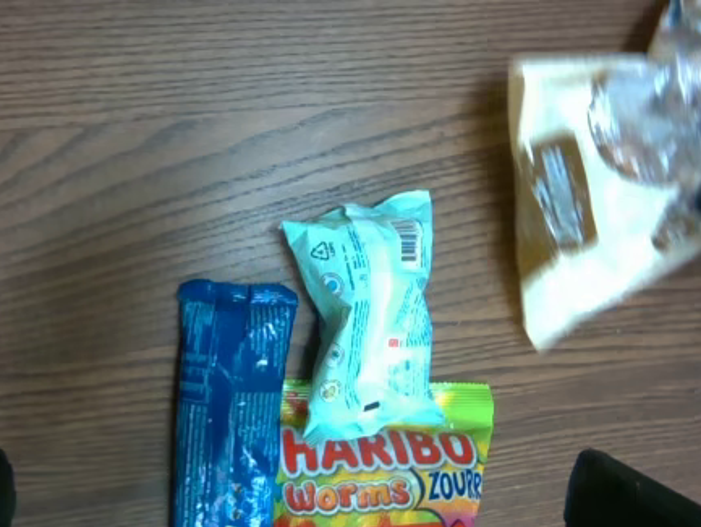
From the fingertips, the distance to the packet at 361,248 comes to 17.7 cm.
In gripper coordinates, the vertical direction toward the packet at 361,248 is down.
